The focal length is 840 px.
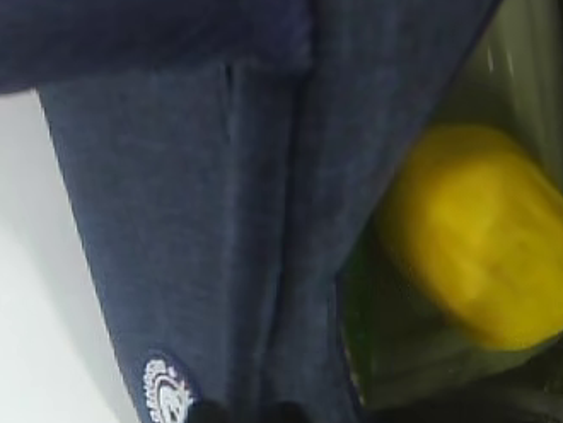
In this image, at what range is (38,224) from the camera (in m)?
0.273

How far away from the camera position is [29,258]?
274 millimetres

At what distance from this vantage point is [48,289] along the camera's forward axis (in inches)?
10.95

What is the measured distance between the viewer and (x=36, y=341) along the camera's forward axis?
279 millimetres

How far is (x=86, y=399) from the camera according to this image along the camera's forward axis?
0.289 metres

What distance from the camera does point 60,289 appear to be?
0.280 m

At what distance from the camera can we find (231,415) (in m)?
0.109
